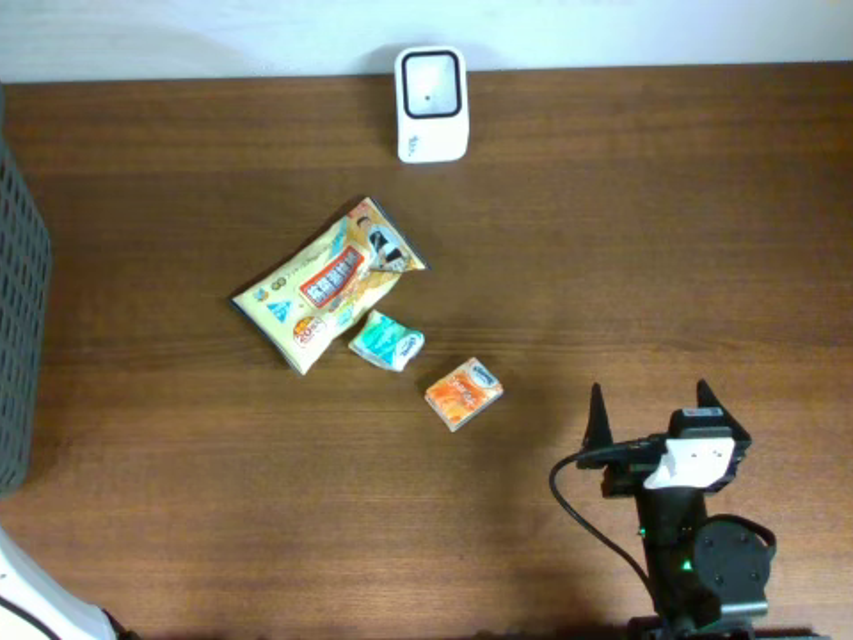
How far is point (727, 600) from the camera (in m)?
0.582
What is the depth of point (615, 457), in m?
0.709
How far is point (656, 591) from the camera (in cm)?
67.4
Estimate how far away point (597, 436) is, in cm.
71.6
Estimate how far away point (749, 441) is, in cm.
70.4
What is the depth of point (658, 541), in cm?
68.3
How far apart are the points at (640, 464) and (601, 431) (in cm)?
4.3
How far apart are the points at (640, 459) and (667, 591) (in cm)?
10.8
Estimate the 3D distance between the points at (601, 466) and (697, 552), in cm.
14.8
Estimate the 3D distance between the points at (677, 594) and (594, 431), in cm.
14.8
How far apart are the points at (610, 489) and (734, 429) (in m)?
0.120
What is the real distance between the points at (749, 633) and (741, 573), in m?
0.093
